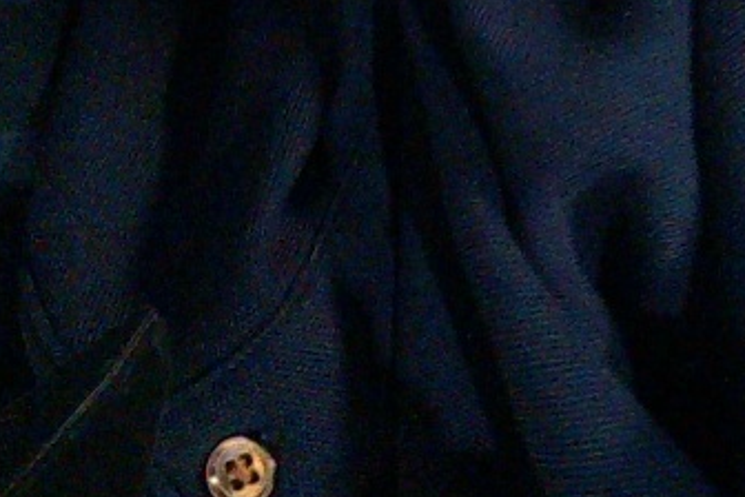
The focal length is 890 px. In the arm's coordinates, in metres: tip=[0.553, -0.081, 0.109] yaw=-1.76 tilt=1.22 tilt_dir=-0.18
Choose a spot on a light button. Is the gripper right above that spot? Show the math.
Light button: at (242, 471)
Spot straight below the gripper: (523, 367)
Error right in the image ≈ -0.035 m
Error up in the image ≈ -0.007 m
Image right, in the arm's axes = (cos(yaw), sin(yaw)) = (cos(-1.76), sin(-1.76)) = (-0.188, -0.982)
Image up, in the arm's axes = (-sin(yaw), cos(yaw)) = (0.982, -0.188)
Move = error right × image right + error up × image up = -0.035 × (-0.188, -0.982) + (-0.007) × (0.982, -0.188) = (0.000, 0.036) m
Goal = tip + move = (0.553, -0.081) + (0.000, 0.036) = (0.553, -0.045) m
Distance to move = √(0.000² + 0.036²) = 0.036 m
Lined up (within 0.02 m)? 0.036 ≥ 0.02, so no
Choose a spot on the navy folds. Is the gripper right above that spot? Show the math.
Navy folds: at (617, 127)
Spot straight below the gripper: (523, 367)
Error right in the image ≈ 0.011 m
Error up in the image ≈ 0.026 m
Image right, in the arm's axes = (cos(yaw), sin(yaw)) = (cos(-1.76), sin(-1.76)) = (-0.188, -0.982)
Image up, in the arm's axes = (-sin(yaw), cos(yaw)) = (0.982, -0.188)
Move = error right × image right + error up × image up = 0.011 × (-0.188, -0.982) + 0.026 × (0.982, -0.188) = (0.023, -0.016) m
Goal = tip + move = (0.553, -0.081) + (0.023, -0.016) = (0.576, -0.097) m
Distance to move = √(0.023² + (-0.016)²) = 0.028 m
Lined up (within 0.02 m)? 0.028 ≥ 0.02, so no
